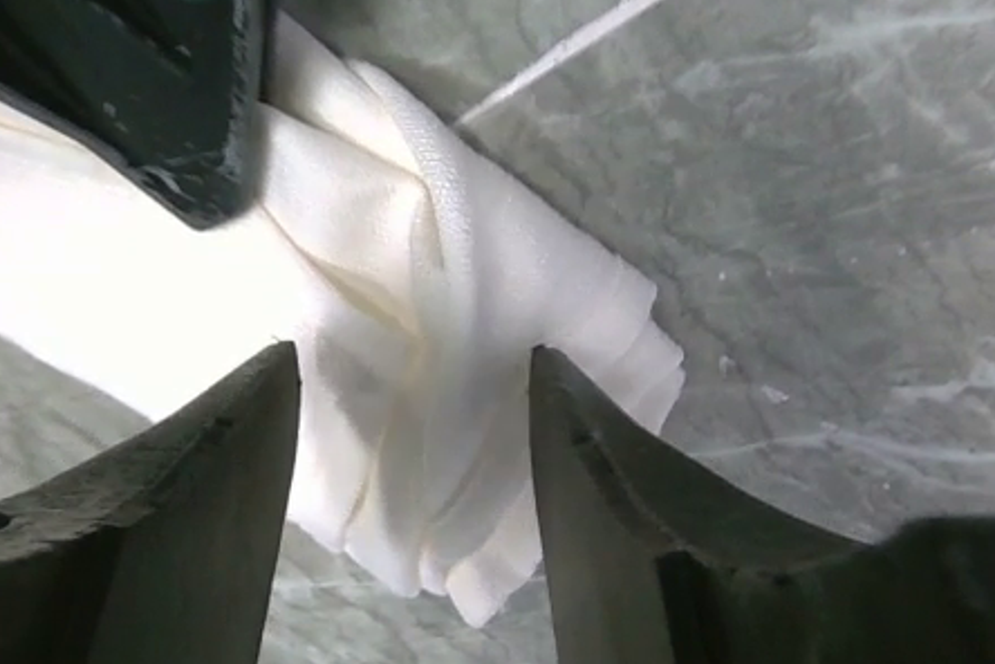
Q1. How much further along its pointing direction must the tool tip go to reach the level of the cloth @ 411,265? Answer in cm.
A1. 2.2 centimeters.

